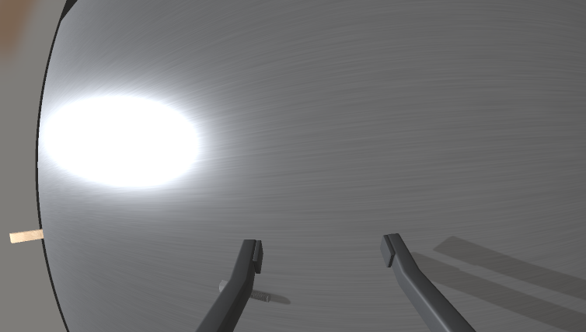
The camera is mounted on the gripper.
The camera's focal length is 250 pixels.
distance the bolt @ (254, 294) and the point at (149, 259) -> Close to 0.121 metres.
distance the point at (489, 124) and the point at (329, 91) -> Close to 0.101 metres.
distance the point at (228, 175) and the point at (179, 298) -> Close to 0.129 metres.
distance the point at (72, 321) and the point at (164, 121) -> Close to 0.529 metres.
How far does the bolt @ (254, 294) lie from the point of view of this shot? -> About 0.159 metres from the camera.
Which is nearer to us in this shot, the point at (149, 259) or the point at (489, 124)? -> The closer one is the point at (489, 124).
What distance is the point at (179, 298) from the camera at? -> 0.193 metres.
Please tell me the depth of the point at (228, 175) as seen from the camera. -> Its depth is about 0.175 metres.
